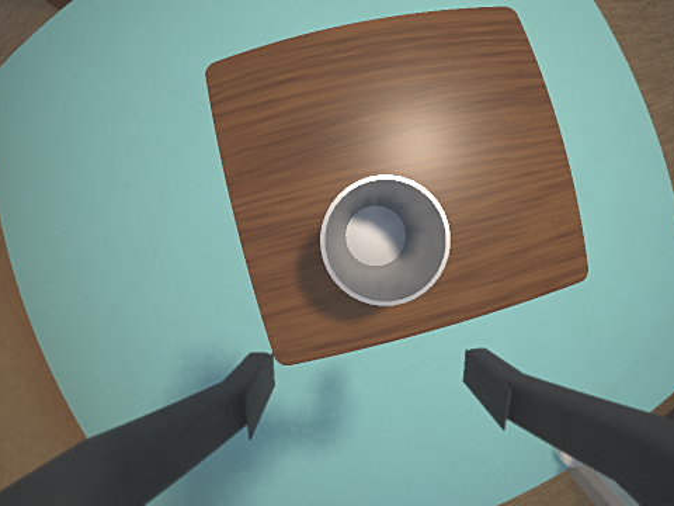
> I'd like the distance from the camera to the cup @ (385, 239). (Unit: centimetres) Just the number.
32.4
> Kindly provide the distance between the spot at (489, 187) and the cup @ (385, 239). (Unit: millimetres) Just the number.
116
